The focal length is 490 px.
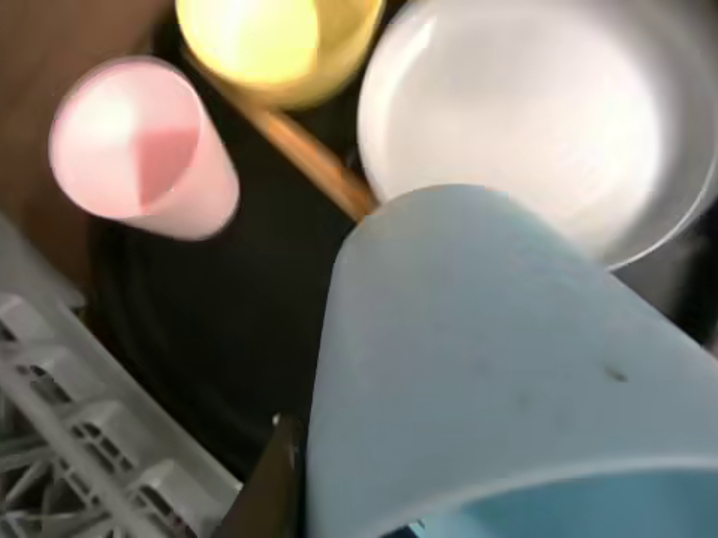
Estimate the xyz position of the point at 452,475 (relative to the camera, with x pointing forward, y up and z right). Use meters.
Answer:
(0.048, -0.020, 0.009)

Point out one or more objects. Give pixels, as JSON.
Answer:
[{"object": "light-blue cup", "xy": [513, 344]}]

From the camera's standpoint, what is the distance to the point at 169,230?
9.90 inches

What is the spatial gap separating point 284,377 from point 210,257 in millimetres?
83

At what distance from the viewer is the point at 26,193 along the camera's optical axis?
0.311 m

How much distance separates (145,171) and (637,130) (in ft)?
0.841

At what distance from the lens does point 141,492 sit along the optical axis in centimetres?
19.0

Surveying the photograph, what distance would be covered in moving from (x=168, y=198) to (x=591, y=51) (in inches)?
9.20

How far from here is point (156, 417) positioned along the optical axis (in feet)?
0.761

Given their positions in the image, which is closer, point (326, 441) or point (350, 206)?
point (326, 441)

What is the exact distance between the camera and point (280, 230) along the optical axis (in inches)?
11.00

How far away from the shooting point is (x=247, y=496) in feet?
0.206

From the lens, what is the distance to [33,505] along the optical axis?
0.263 meters

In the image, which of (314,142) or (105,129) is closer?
(105,129)

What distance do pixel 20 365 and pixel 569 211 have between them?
0.277 m

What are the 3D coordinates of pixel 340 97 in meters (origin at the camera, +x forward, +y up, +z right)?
(0.287, 0.101, -0.012)

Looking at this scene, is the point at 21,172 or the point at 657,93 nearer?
the point at 657,93

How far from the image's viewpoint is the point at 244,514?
59mm
